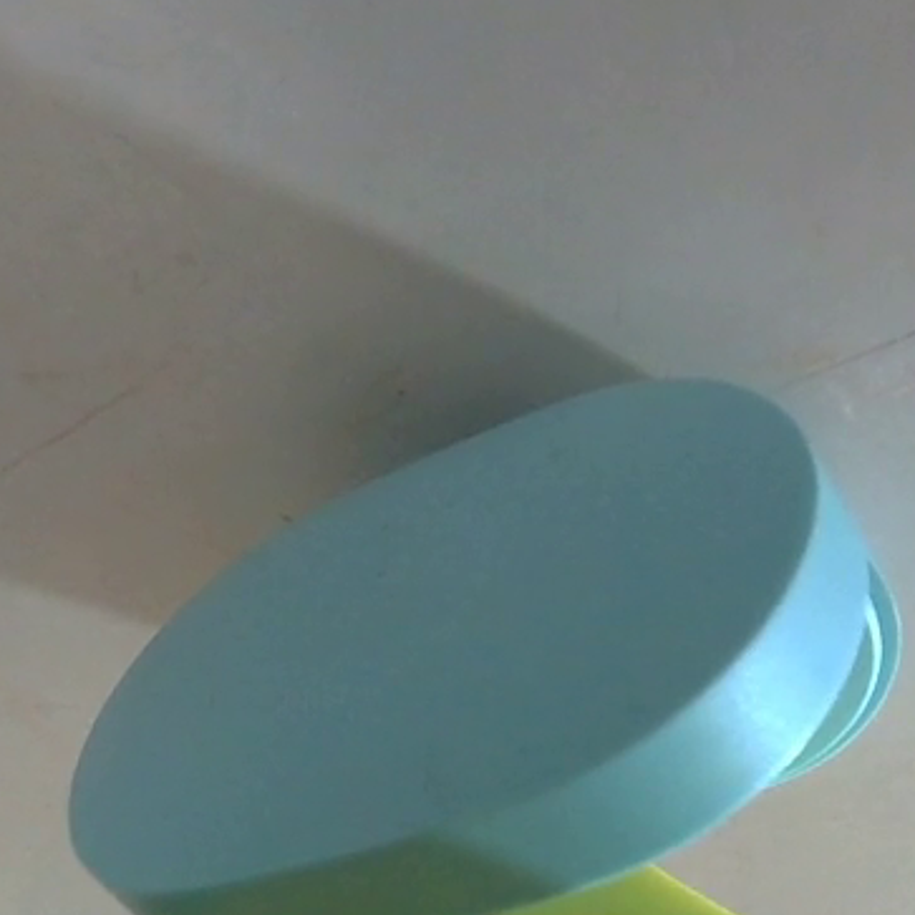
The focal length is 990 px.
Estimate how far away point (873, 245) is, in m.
0.084
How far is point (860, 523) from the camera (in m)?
0.100
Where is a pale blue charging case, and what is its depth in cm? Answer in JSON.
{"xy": [533, 656], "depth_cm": 5.8}
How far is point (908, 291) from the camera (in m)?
0.086
